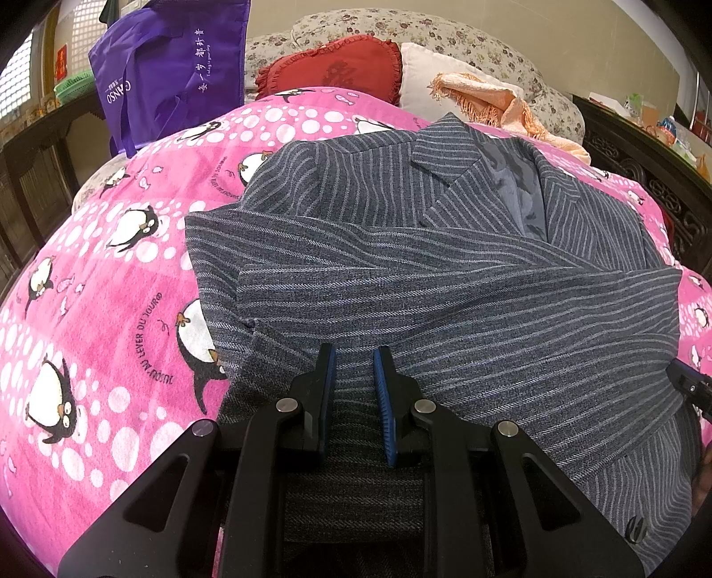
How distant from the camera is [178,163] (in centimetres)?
19.6

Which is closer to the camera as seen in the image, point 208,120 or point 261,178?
point 261,178

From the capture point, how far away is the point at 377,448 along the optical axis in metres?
0.088

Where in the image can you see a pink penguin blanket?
[111, 285]

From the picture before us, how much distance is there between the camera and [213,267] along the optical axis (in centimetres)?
12.0

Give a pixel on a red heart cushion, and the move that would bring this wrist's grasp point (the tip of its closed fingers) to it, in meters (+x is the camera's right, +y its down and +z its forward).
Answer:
[333,66], offset (-0.052, -0.631, 0.415)

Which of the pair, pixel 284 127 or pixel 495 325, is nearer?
pixel 495 325

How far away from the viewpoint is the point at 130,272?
13.0 cm

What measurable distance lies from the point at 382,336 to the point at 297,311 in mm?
39

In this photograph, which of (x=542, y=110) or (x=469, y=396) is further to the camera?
(x=542, y=110)

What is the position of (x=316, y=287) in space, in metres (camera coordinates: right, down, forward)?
(-0.016, -0.001, 0.117)

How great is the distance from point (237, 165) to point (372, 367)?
19.1cm

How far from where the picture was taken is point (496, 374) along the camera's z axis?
0.112m

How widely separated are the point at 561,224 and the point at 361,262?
0.191 metres

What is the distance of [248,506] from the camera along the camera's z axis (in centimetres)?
4.2

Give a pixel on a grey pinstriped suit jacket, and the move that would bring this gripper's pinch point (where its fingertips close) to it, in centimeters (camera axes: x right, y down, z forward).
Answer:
(445, 276), offset (4.4, -4.2, -0.7)

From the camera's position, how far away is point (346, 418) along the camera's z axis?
9.9 centimetres

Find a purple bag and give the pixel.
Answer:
(174, 66)

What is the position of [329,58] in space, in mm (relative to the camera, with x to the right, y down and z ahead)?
(-64, -625, 535)

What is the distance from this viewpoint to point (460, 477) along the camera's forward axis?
51 millimetres

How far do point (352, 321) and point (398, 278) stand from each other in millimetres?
28

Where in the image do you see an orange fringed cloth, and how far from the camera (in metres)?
(485, 97), 0.489 metres
